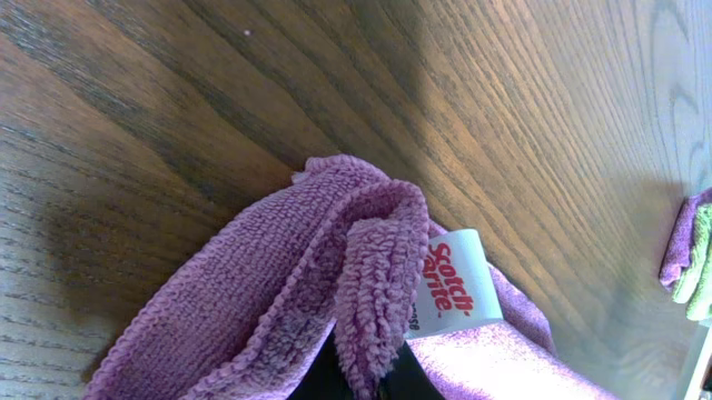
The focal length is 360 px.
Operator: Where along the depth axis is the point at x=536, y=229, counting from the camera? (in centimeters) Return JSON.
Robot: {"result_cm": 21.7}
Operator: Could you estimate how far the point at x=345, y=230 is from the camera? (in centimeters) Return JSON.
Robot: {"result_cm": 10.1}
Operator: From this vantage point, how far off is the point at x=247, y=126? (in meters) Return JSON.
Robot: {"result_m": 0.101}
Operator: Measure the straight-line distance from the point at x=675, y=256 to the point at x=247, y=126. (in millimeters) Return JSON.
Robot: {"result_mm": 522}
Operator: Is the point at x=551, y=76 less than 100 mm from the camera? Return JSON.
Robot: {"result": false}
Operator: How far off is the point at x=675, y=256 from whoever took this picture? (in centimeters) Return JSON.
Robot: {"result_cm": 42.1}
